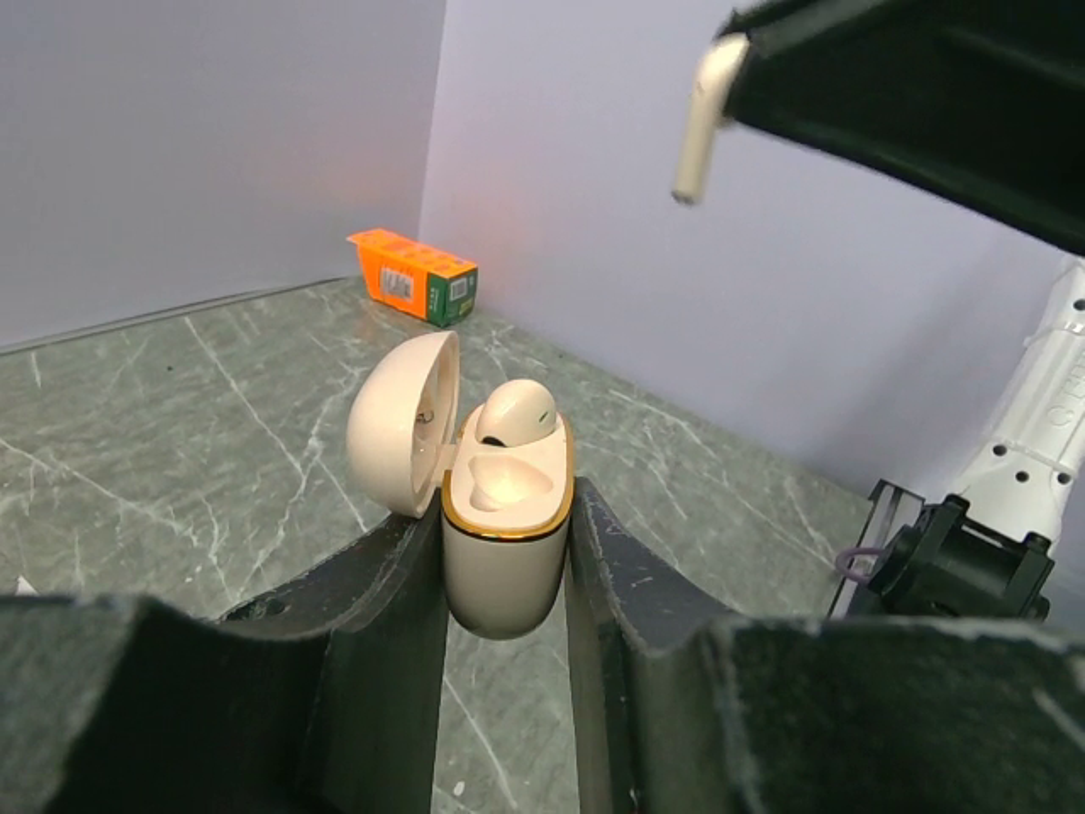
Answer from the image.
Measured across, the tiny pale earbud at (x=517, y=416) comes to 0.015 m.
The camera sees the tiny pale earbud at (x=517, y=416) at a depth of 0.129 m.
